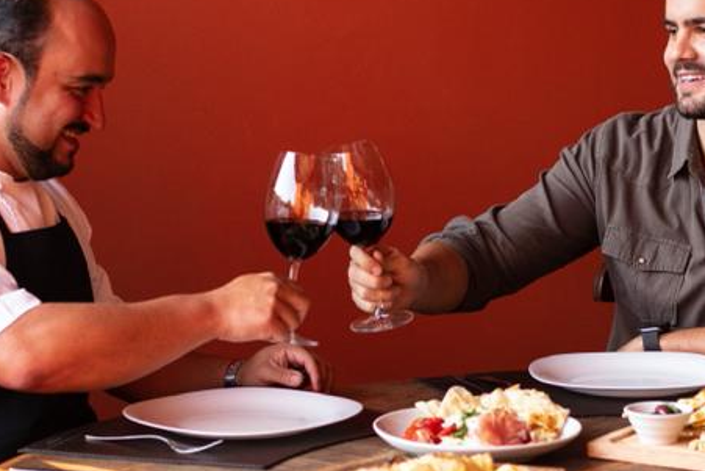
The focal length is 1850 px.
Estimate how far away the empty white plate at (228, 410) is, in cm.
246.1
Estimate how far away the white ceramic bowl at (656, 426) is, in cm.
218.6
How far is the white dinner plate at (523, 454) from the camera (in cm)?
213.7
